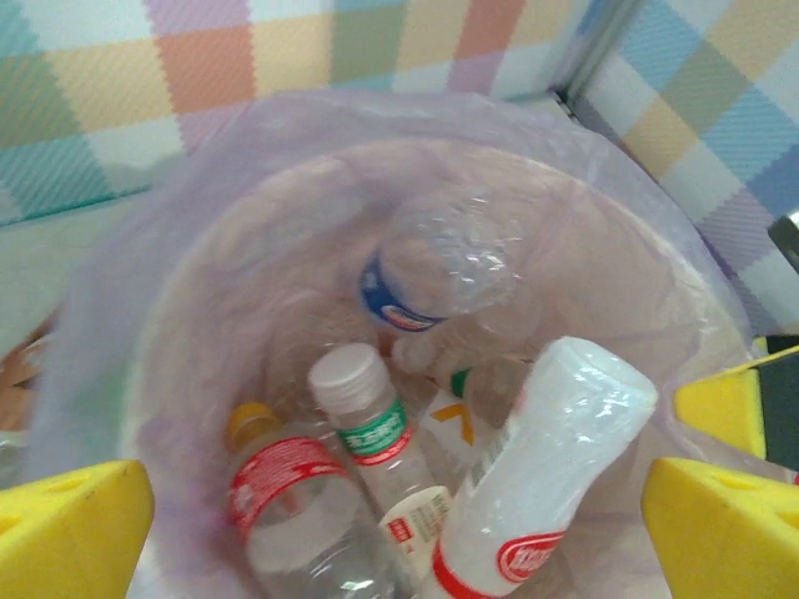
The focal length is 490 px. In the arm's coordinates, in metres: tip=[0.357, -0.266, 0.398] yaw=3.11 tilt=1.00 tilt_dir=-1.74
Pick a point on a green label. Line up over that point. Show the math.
Green label: at (373, 432)
Spot straight below the gripper: (327, 546)
Error right in the image: about 0.022 m
Error up in the image: about 0.056 m
Image right, in the arm's axes = (cos(yaw), sin(yaw)) = (cos(3.11), sin(3.11)) = (-1.000, 0.032)
Image up, in the arm's axes = (-sin(yaw), cos(yaw)) = (-0.032, -1.000)
Move = error right * image right + error up * image up = 0.022 * (-1.000, 0.032) + 0.056 * (-0.032, -1.000) = (-0.024, -0.055) m
Goal = tip + move = (0.357, -0.266) + (-0.024, -0.055) = (0.333, -0.321) m
Length of the move = sqrt((-0.024)^2 + (-0.055)^2) = 0.060 m
Already lined up (within 0.02 m)? 0.060 >= 0.02, so no
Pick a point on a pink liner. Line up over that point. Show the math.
Pink liner: at (112, 287)
Spot straight below the gripper: (327, 546)
Error right in the image: about -0.083 m
Error up in the image: about 0.069 m
Image right, in the arm's axes = (cos(yaw), sin(yaw)) = (cos(3.11), sin(3.11)) = (-1.000, 0.032)
Image up, in the arm's axes = (-sin(yaw), cos(yaw)) = (-0.032, -1.000)
Move = error right * image right + error up * image up = -0.083 * (-1.000, 0.032) + 0.069 * (-0.032, -1.000) = (0.081, -0.072) m
Goal = tip + move = (0.357, -0.266) + (0.081, -0.072) = (0.438, -0.338) m
Length of the move = sqrt(0.081^2 + (-0.072)^2) = 0.108 m
Already lined up (within 0.02 m)? 0.108 >= 0.02, so no
